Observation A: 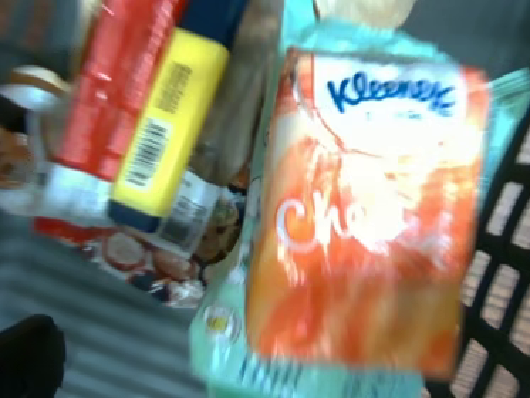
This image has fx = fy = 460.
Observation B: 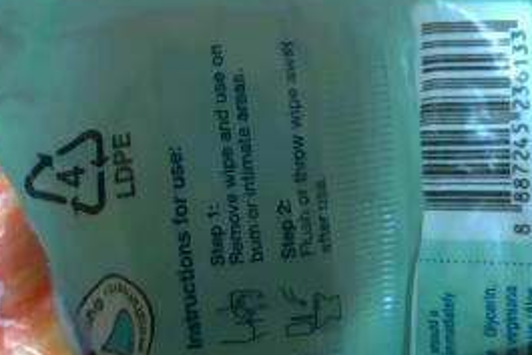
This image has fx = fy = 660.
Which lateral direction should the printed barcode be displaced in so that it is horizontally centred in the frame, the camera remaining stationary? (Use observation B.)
left

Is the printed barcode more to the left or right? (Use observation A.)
left

